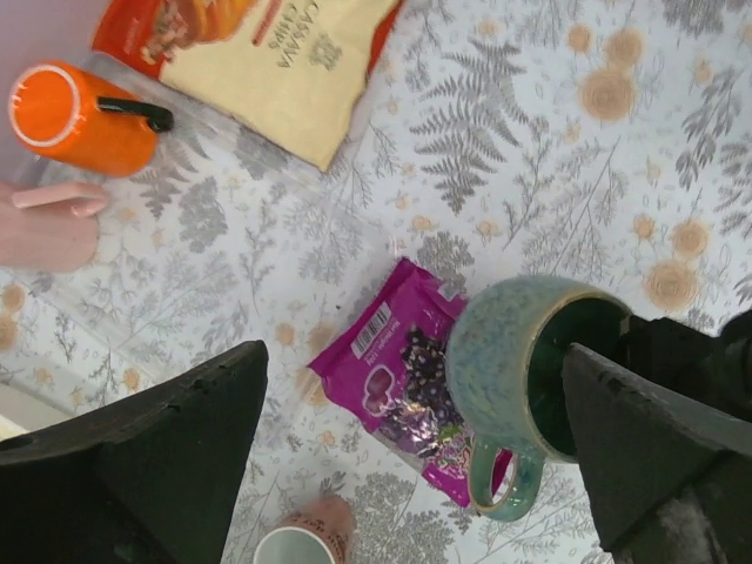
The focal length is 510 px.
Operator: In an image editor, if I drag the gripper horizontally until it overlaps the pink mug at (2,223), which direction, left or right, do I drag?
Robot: left
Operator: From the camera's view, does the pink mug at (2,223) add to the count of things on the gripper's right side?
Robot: no
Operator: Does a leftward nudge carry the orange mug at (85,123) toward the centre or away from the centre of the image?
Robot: away from the centre
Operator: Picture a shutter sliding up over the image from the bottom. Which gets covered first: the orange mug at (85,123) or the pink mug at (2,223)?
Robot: the pink mug
